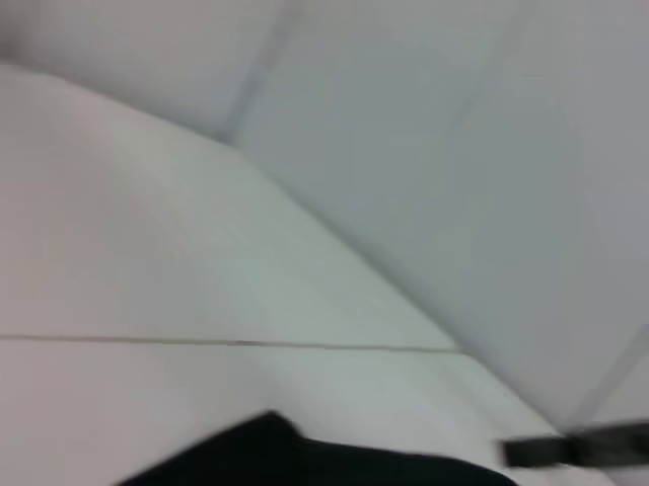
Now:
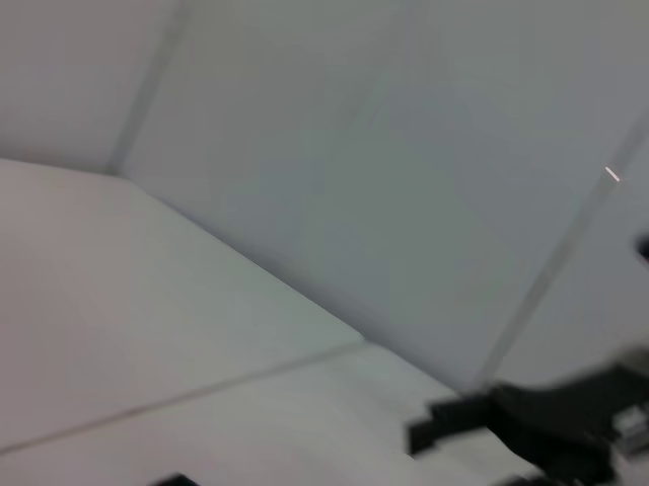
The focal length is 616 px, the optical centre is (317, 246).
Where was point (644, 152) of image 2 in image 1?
out of view
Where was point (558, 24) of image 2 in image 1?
out of view
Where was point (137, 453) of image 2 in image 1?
[211, 367]
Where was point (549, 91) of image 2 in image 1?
out of view
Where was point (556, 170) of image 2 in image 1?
out of view
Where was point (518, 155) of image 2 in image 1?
[622, 162]
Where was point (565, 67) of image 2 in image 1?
out of view
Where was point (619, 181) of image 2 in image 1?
out of view
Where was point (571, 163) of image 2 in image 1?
out of view
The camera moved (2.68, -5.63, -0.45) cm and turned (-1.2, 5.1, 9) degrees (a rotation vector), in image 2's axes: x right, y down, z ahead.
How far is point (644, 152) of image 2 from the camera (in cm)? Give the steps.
In image 1: out of view, so can't triangulate
Estimated depth ≈ 75.3 cm
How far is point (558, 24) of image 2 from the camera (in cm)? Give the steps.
In image 1: out of view, so can't triangulate
Estimated depth ≈ 80.2 cm
